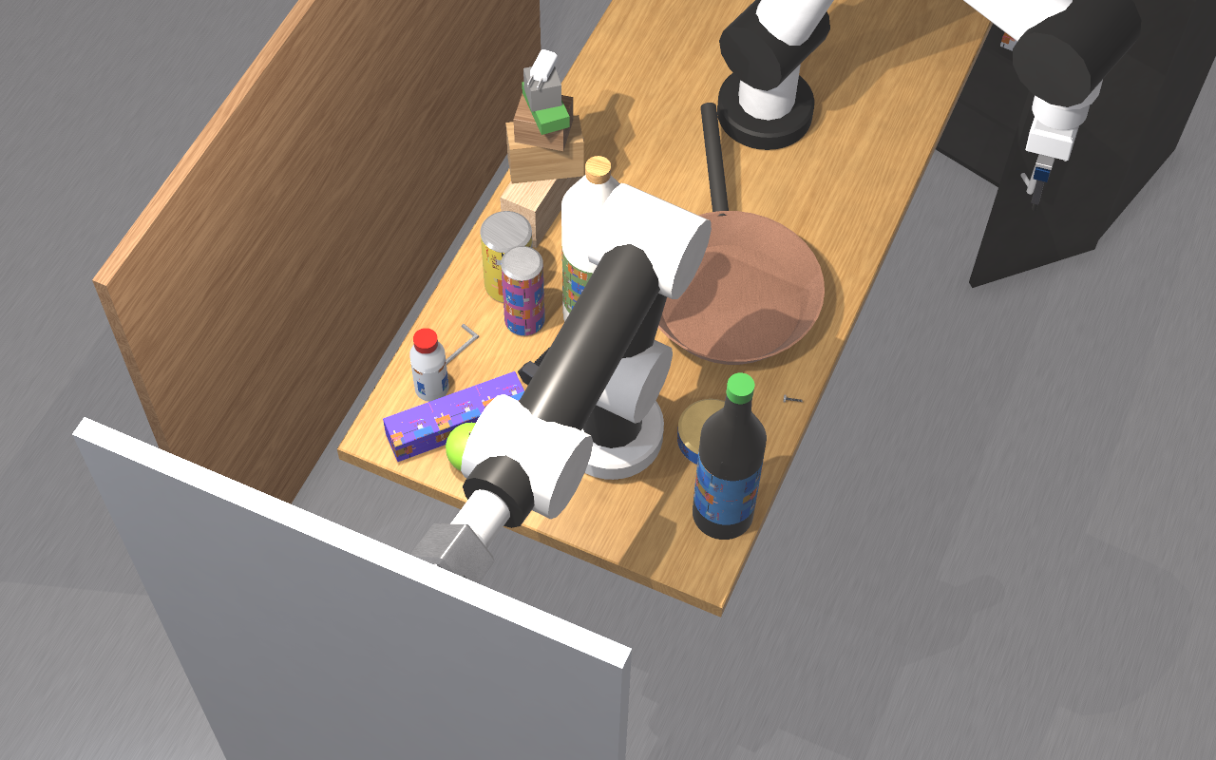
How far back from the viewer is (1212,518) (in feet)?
9.977

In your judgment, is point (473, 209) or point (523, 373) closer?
point (523, 373)

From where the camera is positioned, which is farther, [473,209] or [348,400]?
[473,209]

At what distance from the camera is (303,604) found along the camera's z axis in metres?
1.750

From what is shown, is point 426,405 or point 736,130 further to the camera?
point 736,130

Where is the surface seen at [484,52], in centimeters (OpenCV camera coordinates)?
(-21.2, -55.9, 310.9)

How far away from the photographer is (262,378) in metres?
2.725

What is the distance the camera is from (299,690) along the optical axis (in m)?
1.979

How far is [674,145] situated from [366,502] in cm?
87.3

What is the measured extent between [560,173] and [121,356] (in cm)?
112.7

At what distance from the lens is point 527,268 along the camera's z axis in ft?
7.474

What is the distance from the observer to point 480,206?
3.365m

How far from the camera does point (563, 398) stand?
195.6cm

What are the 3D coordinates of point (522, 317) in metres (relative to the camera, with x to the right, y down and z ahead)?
(-0.111, -0.080, 2.344)

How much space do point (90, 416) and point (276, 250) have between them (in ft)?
2.315

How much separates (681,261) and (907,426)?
3.955ft

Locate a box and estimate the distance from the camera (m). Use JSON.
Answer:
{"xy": [445, 416], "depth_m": 2.272}

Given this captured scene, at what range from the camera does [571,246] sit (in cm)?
222.5
